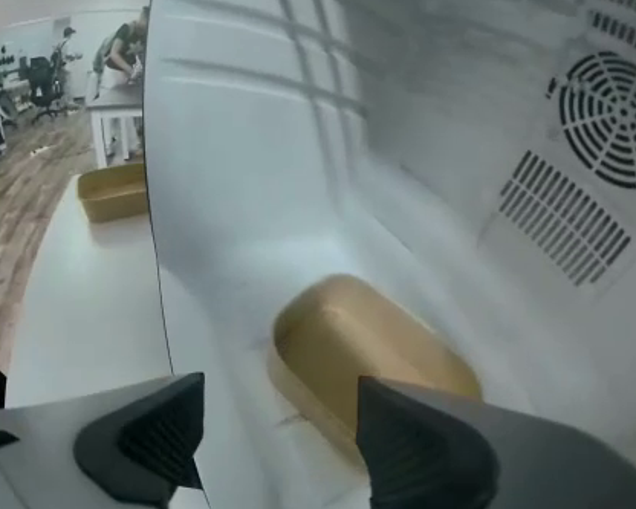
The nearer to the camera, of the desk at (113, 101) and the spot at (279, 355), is the spot at (279, 355).
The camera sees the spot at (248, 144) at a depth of 0.174 metres.
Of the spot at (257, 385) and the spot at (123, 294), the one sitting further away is the spot at (123, 294).
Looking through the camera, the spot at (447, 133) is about 0.170 metres away.
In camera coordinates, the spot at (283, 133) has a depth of 0.183 metres.
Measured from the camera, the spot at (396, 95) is 0.196 metres away.
